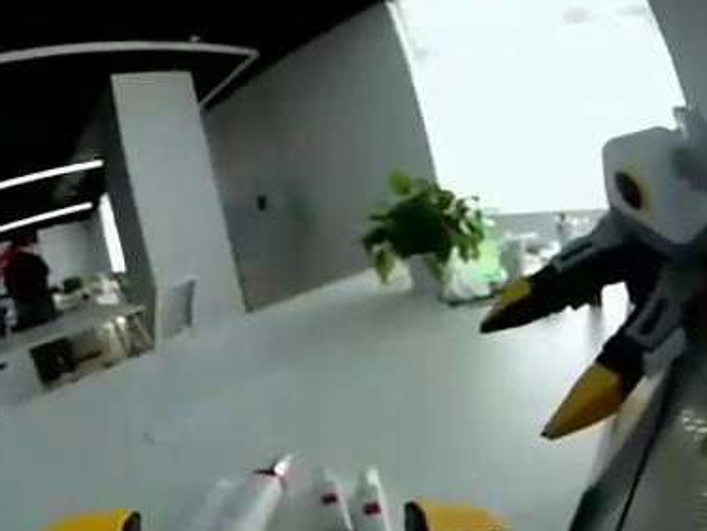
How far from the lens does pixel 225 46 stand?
2.928 m

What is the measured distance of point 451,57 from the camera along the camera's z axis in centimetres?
238.9

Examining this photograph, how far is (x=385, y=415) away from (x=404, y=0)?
9.518 feet

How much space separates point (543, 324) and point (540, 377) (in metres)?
0.249

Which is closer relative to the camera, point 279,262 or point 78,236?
point 279,262

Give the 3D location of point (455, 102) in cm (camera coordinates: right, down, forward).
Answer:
(71.6, -109.2, 247.6)

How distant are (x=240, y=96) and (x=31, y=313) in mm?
2996

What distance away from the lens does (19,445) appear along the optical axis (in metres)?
0.526

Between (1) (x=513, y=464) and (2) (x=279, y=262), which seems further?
(2) (x=279, y=262)

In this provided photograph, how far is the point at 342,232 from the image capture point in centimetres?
319.3

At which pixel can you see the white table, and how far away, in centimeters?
(411, 385), 62.5 centimeters

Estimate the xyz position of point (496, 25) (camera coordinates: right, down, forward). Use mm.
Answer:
(994, -1551, 2125)

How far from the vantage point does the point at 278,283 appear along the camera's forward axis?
374.8 cm

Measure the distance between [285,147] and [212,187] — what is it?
2.424ft

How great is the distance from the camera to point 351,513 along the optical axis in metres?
0.326

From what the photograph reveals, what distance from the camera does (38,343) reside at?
5.879ft

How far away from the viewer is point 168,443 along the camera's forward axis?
0.527 m

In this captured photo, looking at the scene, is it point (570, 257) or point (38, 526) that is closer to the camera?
point (570, 257)
